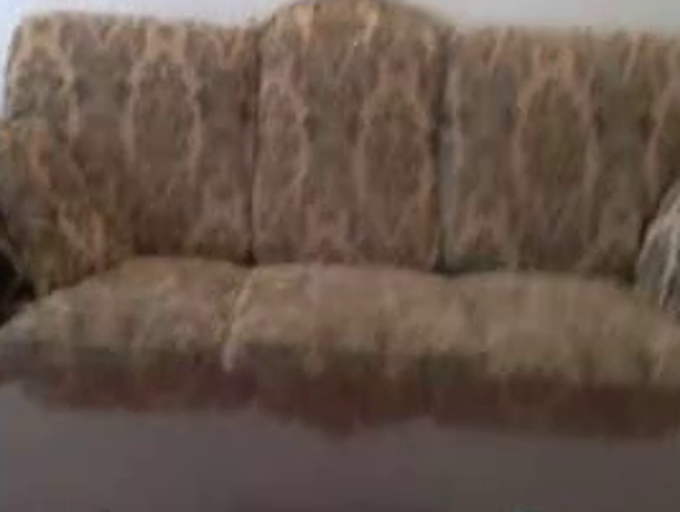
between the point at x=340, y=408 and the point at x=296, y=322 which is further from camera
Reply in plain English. The point at x=296, y=322, by depth.
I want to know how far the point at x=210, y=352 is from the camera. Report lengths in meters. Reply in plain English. Approximately 1.86 m.
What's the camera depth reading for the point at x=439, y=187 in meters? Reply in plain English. Somewhere near 2.44 m.
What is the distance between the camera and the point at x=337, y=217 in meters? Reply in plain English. Close to 2.42 m.
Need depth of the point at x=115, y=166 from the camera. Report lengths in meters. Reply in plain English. About 2.40 m from the camera.
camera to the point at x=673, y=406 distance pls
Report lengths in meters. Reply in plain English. 1.47 m or so.
